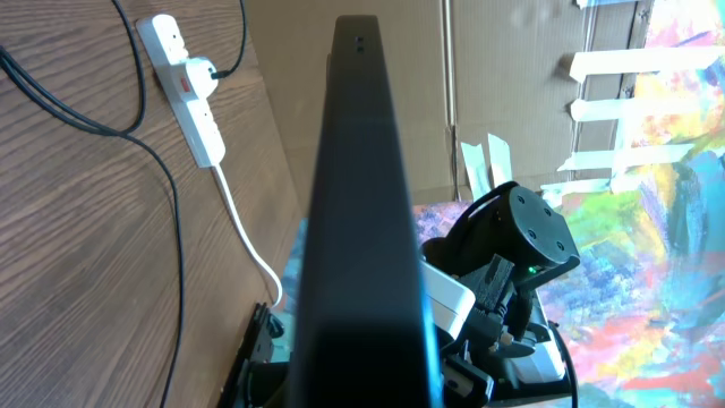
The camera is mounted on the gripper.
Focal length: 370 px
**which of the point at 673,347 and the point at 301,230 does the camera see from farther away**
The point at 673,347.

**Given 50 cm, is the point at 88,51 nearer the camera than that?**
Yes.

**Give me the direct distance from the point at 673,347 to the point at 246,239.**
153.5 cm.

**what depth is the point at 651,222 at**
105.5 cm.

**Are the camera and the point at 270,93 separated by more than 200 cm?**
No.

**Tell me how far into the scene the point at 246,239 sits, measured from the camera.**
67.0 cm.

